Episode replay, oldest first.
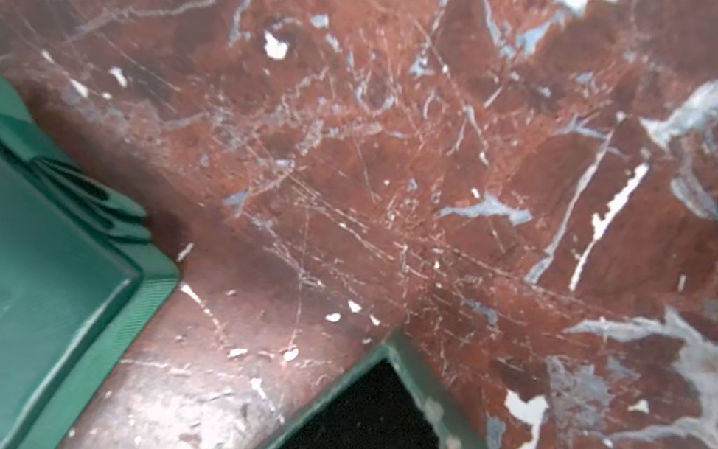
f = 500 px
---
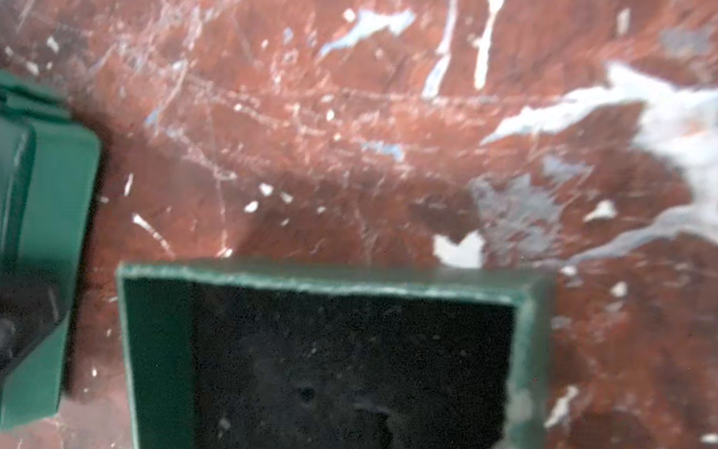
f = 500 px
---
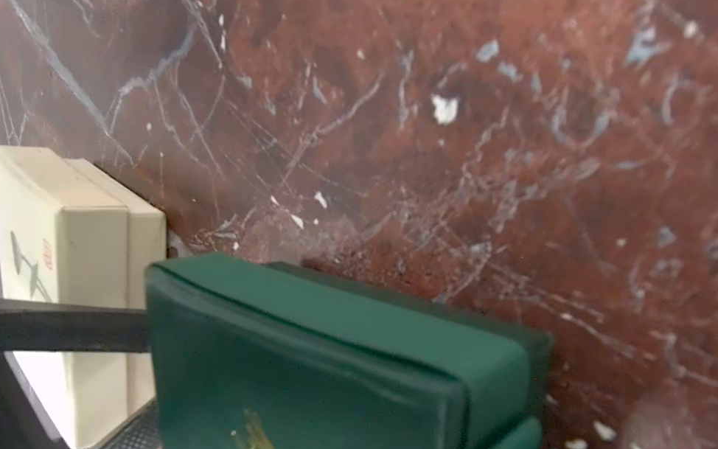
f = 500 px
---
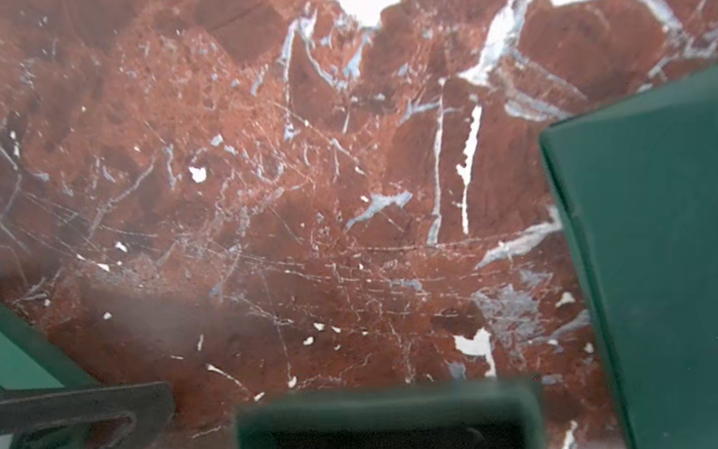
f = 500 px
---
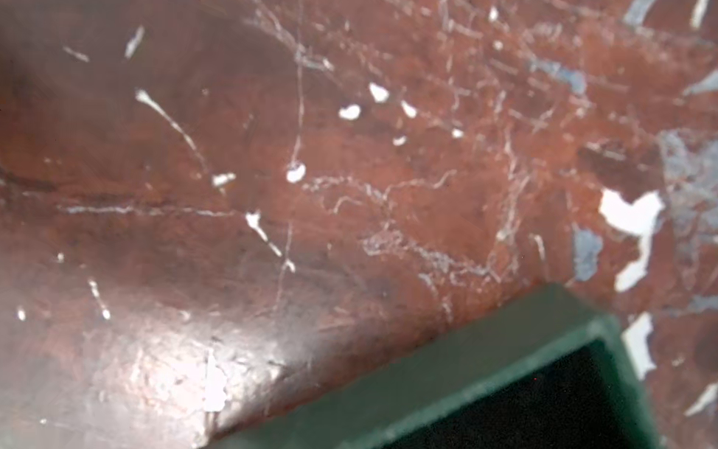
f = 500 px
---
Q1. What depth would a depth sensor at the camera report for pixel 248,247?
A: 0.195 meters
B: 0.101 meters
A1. B

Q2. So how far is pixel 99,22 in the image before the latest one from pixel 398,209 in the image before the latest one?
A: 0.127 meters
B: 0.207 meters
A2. A

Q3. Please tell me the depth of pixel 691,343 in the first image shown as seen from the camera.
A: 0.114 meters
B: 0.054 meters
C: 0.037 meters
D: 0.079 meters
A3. A

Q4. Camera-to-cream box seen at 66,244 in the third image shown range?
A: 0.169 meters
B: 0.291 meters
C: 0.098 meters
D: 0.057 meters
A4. A

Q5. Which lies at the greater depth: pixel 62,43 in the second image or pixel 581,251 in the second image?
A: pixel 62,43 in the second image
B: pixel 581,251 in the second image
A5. A

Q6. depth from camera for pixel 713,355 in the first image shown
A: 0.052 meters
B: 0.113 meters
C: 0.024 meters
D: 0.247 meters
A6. B

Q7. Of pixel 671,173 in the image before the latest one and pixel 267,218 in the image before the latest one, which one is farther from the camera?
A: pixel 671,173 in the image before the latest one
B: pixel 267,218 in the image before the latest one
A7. B

